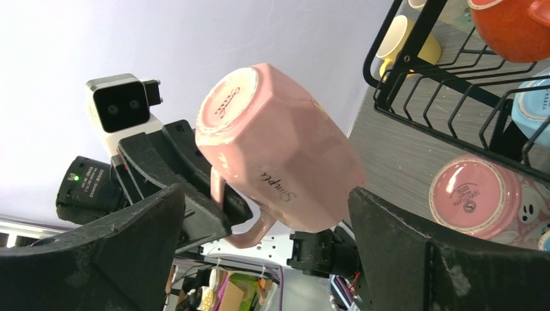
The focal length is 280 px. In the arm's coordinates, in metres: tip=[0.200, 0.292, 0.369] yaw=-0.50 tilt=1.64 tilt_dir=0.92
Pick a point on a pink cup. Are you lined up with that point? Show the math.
Pink cup: pixel (277, 150)
Spot straight below the gripper: right of the picture
Offset right in the picture ≈ 0.015 m (measured in the arm's xy plane; from this camera angle, the point appears left of the landing spot)
Offset up in the picture ≈ 0.018 m
Picture right, in the arm's axes = (cos(yaw), sin(yaw)) = (cos(-0.50), sin(-0.50)) = (0.878, -0.479)
Picture up, in the arm's axes = (-sin(yaw), cos(yaw)) = (0.479, 0.878)
Move = offset right × picture right + offset up × picture up = 0.015 × (0.878, -0.479) + 0.018 × (0.479, 0.878) = (0.022, 0.009) m
New position = tip + move = (0.200, 0.292) + (0.022, 0.009) = (0.222, 0.301) m
Distance to move = √(0.022² + 0.009²) = 0.024 m
Lined up (within 0.02 m)? 0.024 ≥ 0.02, so no
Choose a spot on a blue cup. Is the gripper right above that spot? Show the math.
Blue cup: pixel (532, 100)
Spot straight below the gripper: right of the picture
Offset right in the picture ≈ 0.095 m (measured in the arm's xy plane; from this camera angle, the point appears left of the landing spot)
Offset up in the picture ≈ 0.116 m
Picture right, in the arm's axes = (cos(yaw), sin(yaw)) = (cos(-0.50), sin(-0.50)) = (0.878, -0.479)
Picture up, in the arm's axes = (-sin(yaw), cos(yaw)) = (0.479, 0.878)
Move = offset right × picture right + offset up × picture up = 0.095 × (0.878, -0.479) + 0.116 × (0.479, 0.878) = (0.139, 0.056) m
New position = tip + move = (0.200, 0.292) + (0.139, 0.056) = (0.339, 0.348) m
Distance to move = √(0.139² + 0.056²) = 0.150 m
Lined up (within 0.02 m)? 0.150 ≥ 0.02, so no
